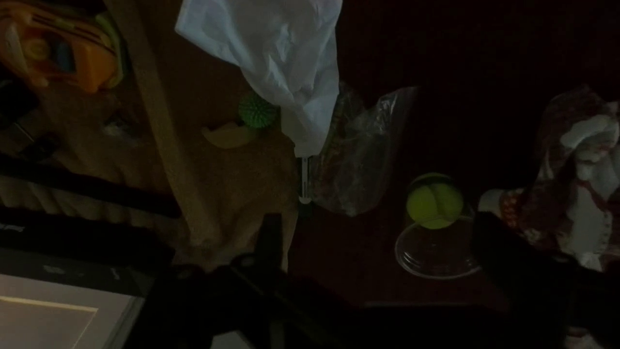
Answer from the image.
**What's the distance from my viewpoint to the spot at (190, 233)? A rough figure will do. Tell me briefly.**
Along the camera's viewing axis, the spot at (190, 233) is 20 inches out.

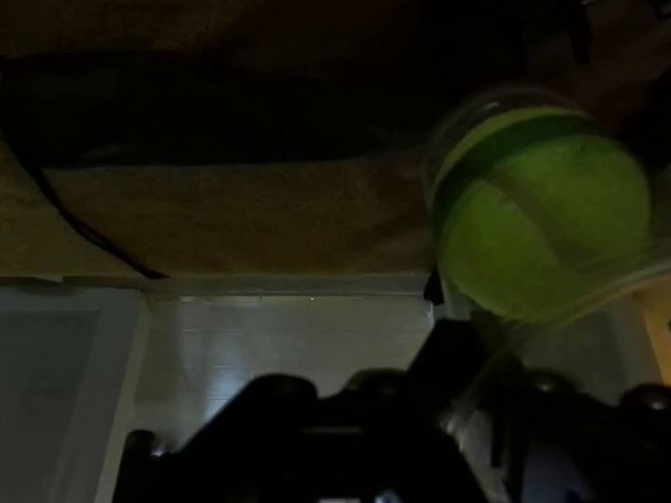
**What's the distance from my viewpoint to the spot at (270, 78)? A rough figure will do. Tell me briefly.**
Along the camera's viewing axis, the spot at (270, 78) is 14 inches out.

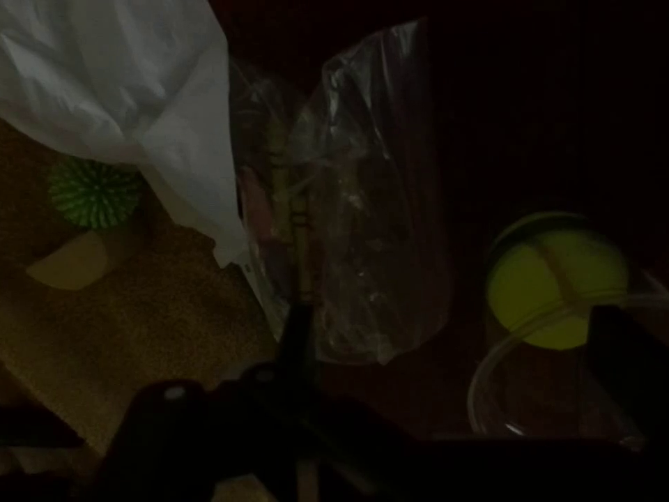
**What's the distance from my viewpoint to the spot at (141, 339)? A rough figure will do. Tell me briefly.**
Along the camera's viewing axis, the spot at (141, 339) is 13 inches out.

